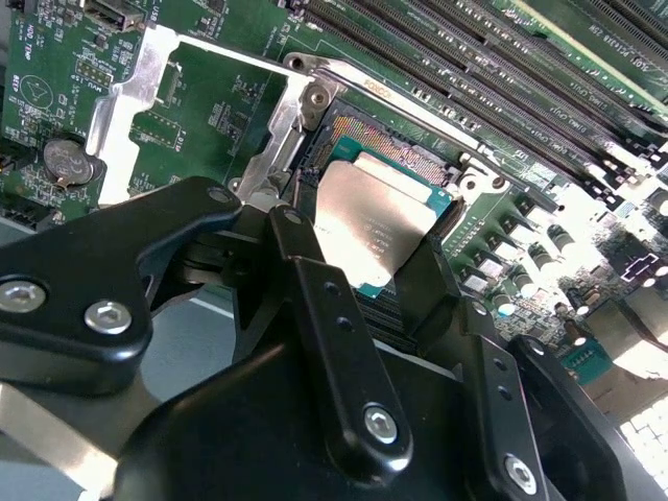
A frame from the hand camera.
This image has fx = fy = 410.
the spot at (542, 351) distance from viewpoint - 0.12 metres.
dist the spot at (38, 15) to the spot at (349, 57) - 0.11 metres.
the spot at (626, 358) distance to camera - 0.19 metres.
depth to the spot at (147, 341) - 0.06 metres.
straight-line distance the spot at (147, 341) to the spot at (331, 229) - 0.09 metres.
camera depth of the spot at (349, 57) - 0.15 metres.
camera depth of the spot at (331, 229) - 0.15 metres.
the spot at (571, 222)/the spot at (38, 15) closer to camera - The spot at (38, 15).
